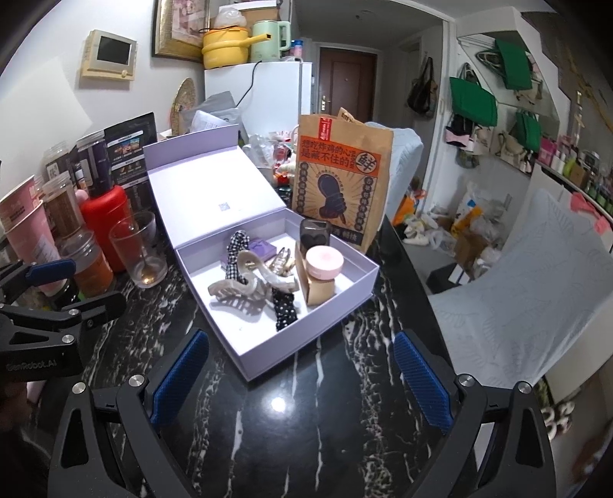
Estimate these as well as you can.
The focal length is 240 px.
camera to the surface at x=447, y=171 distance pls
Give it in cm. Just the number.
166.6
Roughly how far is the surface at x=472, y=310 from the surface at x=357, y=458 in the actual scene? Give it in cm. Just the number.
67.1
From where this photo was taken, how far away is the surface at x=357, y=458? Give it in cm. Just the number.
17.2
Judge whether the surface at x=126, y=157 lies more than 80 centimeters away from the camera. Reply YES or NO.
NO
Distance, the surface at x=447, y=171 to the surface at x=248, y=171? Give it in cm. Just the number.
192.9
quick q: the surface at x=248, y=171 under 20 centimeters from the cam? Reply YES or NO.
NO
